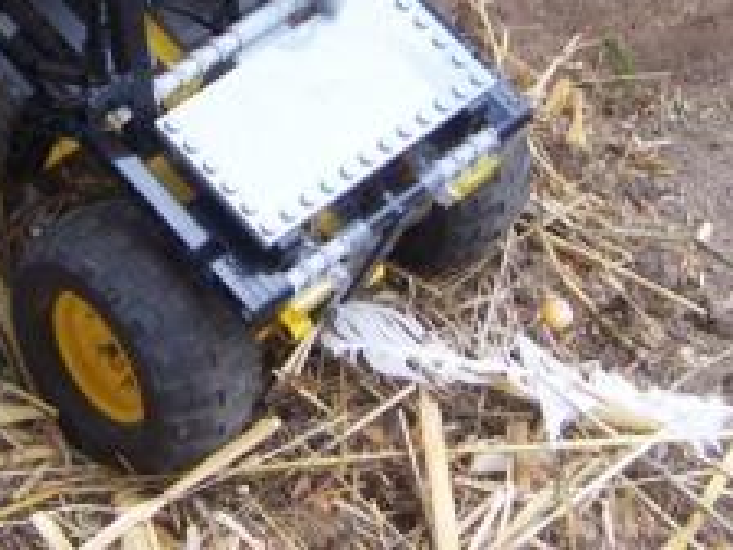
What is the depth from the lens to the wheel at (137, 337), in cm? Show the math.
Edge pixels: (28, 241), (233, 438)
Physical span across the line of sight ≈ 8.4 cm
Span in the image = √((233 - 28)² + (438 - 241)²) = 284 px
Focal length ≈ 2790 px
Depth = focal length · physical span / span in the image = 2790 · 8.4 / 284 = 82.5 cm
